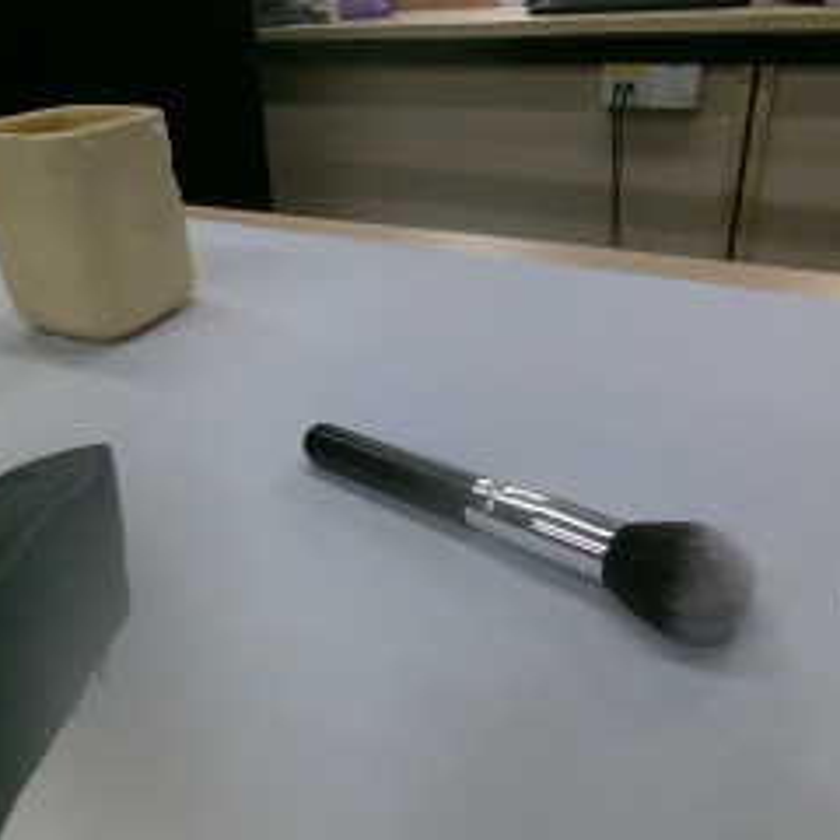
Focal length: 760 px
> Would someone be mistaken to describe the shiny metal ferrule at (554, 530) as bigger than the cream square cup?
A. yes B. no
A.
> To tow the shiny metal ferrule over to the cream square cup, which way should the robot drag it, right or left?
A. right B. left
B.
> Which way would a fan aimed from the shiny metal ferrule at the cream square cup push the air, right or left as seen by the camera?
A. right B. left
B.
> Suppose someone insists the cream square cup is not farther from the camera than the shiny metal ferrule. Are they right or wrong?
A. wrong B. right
A.
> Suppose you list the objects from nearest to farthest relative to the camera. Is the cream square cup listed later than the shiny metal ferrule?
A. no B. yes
B.
